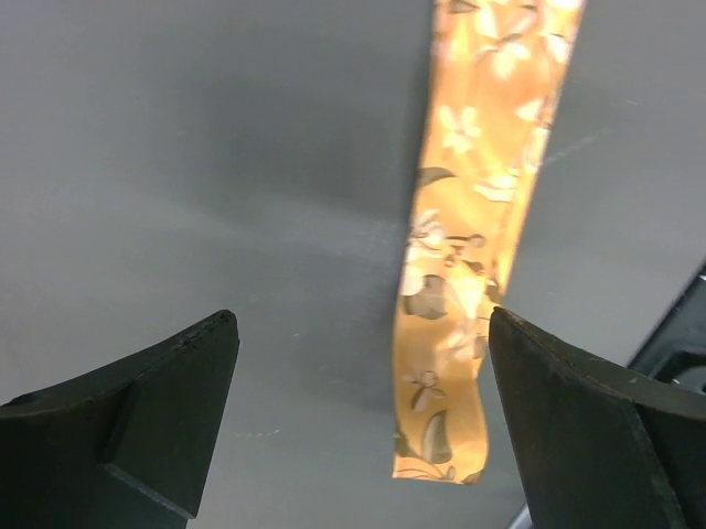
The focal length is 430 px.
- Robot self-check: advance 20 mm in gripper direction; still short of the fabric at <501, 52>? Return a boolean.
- True
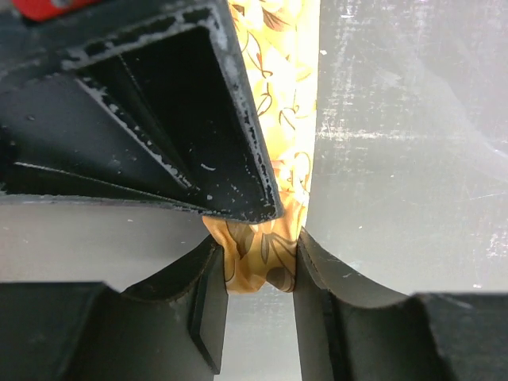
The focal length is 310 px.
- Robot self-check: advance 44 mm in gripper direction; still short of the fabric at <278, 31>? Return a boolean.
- False
